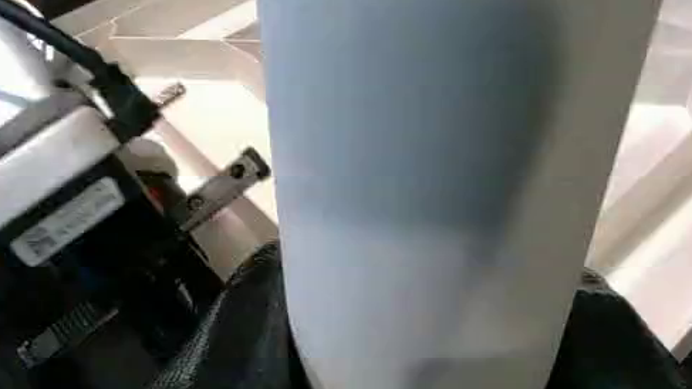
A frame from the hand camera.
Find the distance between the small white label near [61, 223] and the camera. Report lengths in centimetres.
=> 16.9 centimetres
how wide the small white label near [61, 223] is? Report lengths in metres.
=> 0.010 metres
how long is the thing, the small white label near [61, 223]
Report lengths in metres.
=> 0.035 metres
